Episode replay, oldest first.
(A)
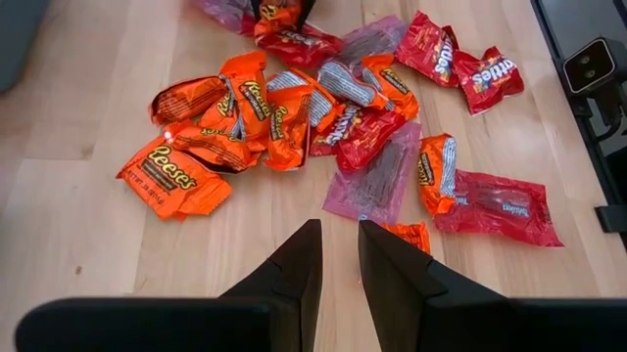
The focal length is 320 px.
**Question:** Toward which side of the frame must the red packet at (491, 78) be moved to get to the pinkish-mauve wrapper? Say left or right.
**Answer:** Left.

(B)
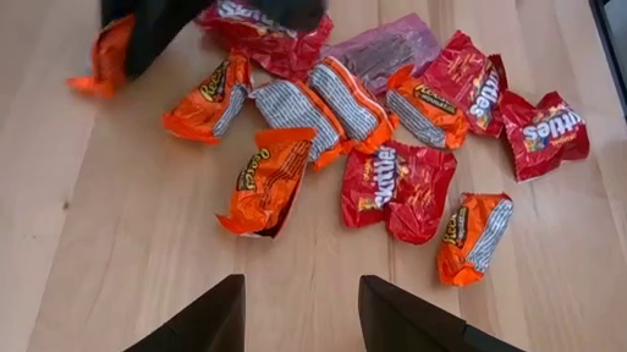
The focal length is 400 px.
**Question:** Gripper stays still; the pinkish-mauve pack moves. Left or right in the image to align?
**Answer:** Left.

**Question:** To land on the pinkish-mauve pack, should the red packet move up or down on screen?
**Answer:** Up.

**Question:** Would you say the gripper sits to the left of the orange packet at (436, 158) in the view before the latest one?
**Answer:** Yep.

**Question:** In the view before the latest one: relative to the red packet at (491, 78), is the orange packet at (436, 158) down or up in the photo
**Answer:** Down.

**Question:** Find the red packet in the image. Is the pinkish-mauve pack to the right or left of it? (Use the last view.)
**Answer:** Left.

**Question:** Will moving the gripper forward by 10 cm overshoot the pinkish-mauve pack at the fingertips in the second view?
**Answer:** Nope.

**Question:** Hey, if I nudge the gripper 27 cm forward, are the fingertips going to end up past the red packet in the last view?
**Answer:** Yep.

